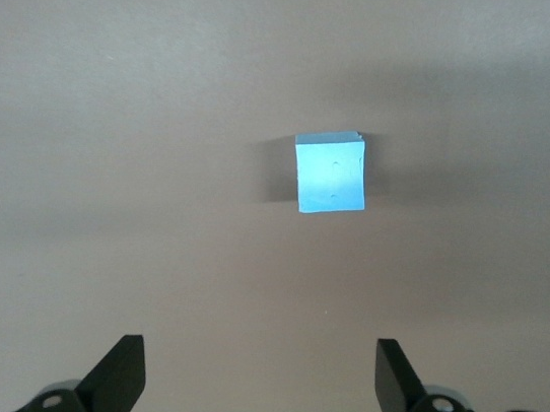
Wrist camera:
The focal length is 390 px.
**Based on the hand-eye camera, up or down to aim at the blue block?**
up

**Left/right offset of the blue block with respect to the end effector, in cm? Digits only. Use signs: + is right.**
+5.0

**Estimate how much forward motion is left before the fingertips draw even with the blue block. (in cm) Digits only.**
18.3

